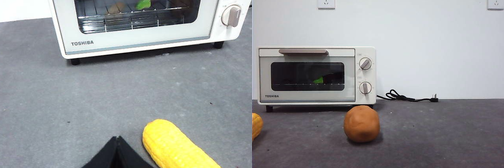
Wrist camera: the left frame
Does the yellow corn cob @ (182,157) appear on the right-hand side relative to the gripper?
yep
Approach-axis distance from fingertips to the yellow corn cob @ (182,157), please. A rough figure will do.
~5 cm
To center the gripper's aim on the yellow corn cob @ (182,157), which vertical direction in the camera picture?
down
